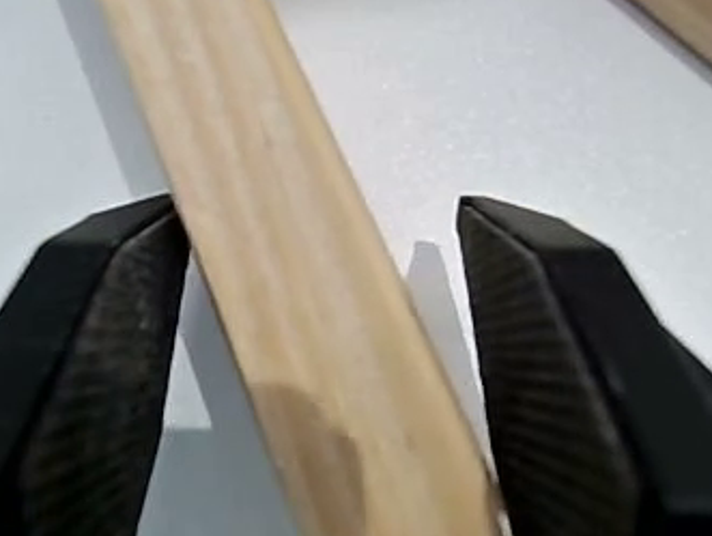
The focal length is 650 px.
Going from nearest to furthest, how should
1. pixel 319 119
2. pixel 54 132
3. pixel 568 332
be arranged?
1. pixel 568 332
2. pixel 319 119
3. pixel 54 132

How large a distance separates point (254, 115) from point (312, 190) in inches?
0.54

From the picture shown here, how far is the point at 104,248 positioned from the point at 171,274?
0.056ft

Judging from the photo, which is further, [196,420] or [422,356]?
[196,420]

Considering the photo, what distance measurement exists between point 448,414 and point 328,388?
1.5 centimetres

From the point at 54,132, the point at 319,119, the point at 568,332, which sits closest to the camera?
the point at 568,332

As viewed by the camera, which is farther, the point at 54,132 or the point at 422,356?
the point at 54,132

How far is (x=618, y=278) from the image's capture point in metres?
0.070

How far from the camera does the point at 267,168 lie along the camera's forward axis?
0.285 ft

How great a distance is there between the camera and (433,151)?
0.415 feet

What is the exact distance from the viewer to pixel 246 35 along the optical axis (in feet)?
0.297

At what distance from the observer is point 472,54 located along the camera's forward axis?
0.131 metres

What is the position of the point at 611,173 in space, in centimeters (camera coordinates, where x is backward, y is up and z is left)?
(-12.9, 1.9, -5.0)

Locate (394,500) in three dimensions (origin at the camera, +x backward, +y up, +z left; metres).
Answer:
(-0.079, -0.027, -0.004)

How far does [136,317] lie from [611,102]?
103mm

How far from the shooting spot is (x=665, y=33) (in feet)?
0.445

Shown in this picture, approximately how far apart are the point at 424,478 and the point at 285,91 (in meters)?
0.052

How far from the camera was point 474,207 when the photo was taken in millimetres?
96

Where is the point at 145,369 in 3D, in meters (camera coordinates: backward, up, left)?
(-0.083, -0.013, 0.027)

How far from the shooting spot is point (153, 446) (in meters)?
0.087

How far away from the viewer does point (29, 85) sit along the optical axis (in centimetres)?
12.4

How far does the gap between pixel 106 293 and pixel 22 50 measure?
0.083 metres
